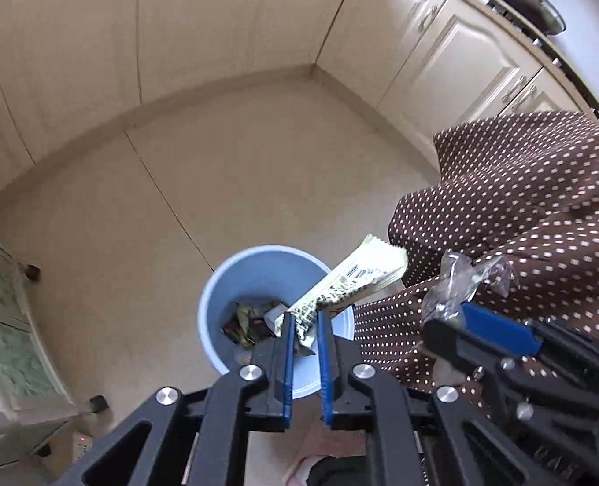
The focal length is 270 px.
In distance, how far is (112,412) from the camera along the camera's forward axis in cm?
43.0

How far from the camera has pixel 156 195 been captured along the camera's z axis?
2.317 ft

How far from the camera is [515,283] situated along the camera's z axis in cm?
16.9

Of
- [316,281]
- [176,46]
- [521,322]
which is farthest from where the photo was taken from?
[176,46]

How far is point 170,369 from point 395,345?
0.507 meters

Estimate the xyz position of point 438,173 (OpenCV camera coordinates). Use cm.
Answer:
(59.5, -30.4, 103.4)

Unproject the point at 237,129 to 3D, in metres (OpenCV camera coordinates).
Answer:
(-0.224, -0.408, 0.900)

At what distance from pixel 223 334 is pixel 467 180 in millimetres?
555

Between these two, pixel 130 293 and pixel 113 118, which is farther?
pixel 113 118

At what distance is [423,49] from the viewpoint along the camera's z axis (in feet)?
2.497

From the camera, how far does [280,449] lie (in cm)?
51.1

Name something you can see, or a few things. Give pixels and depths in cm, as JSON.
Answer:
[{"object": "cream snack wrapper", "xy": [354, 278], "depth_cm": 15.8}, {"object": "brown polka-dot cloth", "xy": [521, 203], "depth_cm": 21.1}, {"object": "light blue trash bin", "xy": [231, 283], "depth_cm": 46.1}]

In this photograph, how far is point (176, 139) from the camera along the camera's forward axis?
0.809 metres

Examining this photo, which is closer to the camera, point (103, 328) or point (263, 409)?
point (263, 409)

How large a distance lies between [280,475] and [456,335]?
2.139ft

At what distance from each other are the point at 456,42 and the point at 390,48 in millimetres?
294

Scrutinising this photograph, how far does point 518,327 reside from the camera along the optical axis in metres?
0.107

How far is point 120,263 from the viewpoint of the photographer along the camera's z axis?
59.5 centimetres
